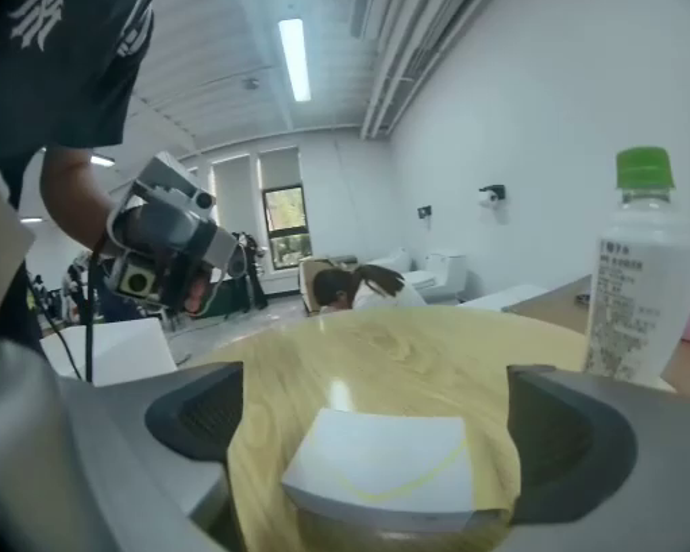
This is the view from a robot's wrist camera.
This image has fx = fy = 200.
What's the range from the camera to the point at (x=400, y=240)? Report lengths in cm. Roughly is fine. 293 cm
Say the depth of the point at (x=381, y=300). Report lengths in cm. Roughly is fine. 84 cm
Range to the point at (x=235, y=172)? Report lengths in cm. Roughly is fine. 283 cm
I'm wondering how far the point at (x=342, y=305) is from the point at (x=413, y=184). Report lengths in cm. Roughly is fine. 193 cm
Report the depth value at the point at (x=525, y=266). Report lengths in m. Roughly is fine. 0.92 m
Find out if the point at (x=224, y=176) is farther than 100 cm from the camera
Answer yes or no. yes
